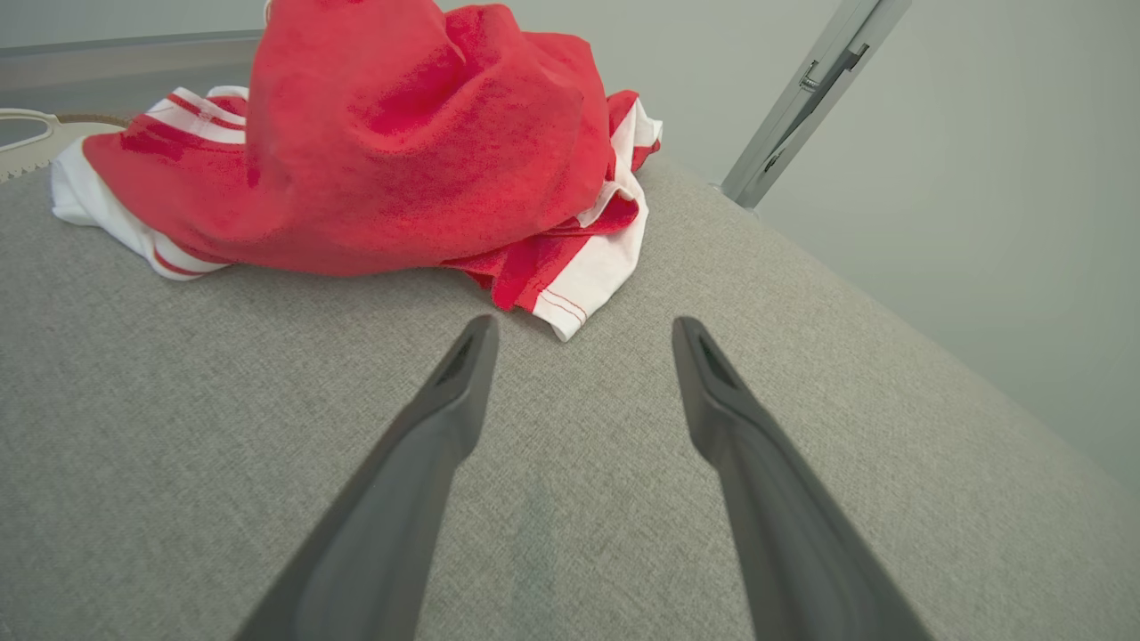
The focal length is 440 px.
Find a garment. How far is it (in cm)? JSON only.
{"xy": [401, 142], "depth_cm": 13.7}
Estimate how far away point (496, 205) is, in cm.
16.5
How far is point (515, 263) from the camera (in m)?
0.19
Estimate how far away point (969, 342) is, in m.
0.56
